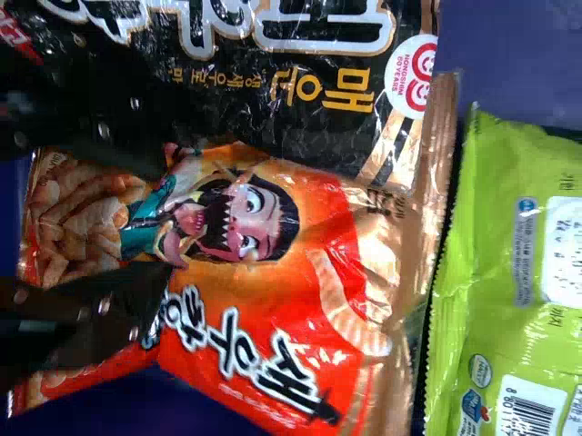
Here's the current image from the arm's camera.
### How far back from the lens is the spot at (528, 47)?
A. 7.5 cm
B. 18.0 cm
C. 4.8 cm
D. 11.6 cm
B.

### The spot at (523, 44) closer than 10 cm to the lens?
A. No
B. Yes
A.

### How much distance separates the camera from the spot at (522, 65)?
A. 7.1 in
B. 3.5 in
A.

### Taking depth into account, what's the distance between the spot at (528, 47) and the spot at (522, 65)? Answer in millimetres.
9 mm

